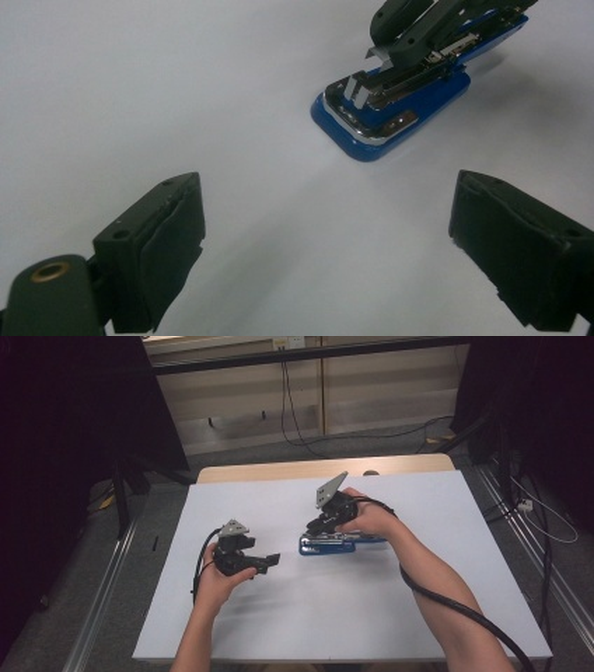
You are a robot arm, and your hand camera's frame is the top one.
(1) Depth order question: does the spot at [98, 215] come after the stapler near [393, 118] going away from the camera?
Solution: nope
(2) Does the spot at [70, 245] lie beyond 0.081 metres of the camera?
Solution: yep
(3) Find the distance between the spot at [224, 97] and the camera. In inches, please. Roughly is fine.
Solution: about 8 inches
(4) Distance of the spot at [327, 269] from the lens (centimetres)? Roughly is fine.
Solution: about 15 centimetres
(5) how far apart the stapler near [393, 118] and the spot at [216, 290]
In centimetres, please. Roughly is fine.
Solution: about 14 centimetres
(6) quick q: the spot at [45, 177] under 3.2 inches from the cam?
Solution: nope
